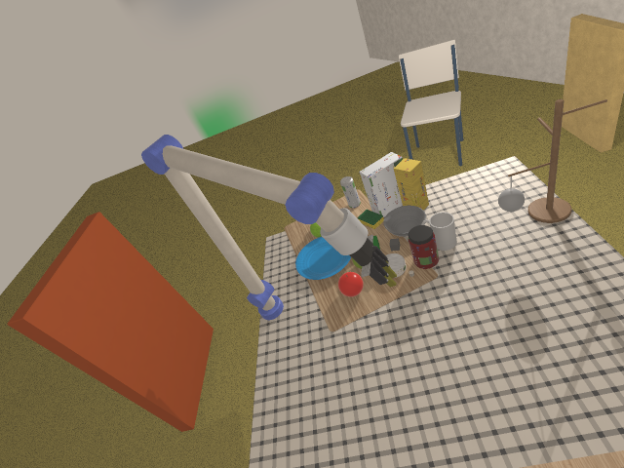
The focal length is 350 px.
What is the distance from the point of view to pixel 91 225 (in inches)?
67.77

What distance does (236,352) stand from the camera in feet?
7.463

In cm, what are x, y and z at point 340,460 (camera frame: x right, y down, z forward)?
(6.7, 53.1, 81.0)

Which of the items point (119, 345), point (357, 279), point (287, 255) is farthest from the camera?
point (119, 345)

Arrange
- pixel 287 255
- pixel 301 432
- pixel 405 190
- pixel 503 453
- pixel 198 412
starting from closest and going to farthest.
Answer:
1. pixel 503 453
2. pixel 301 432
3. pixel 405 190
4. pixel 287 255
5. pixel 198 412

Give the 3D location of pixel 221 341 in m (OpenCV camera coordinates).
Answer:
(-0.623, 0.744, 2.387)

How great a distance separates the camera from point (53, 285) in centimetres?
143.6

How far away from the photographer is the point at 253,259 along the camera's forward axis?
9.587 ft

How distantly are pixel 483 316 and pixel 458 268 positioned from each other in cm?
18.0

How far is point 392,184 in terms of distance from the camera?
1308 mm

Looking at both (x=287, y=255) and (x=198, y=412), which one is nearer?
(x=287, y=255)

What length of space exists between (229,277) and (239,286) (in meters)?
0.172

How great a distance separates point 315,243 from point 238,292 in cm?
149.5

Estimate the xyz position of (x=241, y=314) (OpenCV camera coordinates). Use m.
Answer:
(-0.513, 0.584, 2.509)

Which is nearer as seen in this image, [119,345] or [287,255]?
[287,255]

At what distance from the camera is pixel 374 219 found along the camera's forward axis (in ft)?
4.388

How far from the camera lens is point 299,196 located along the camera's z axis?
0.592 meters

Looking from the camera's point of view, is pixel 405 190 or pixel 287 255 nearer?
pixel 405 190

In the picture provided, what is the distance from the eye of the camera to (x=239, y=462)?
5.772 ft

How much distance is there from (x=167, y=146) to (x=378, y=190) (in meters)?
0.769

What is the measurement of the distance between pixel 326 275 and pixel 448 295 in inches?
16.23

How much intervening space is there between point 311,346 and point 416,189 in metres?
0.658

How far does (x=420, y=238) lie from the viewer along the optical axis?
41.12 inches
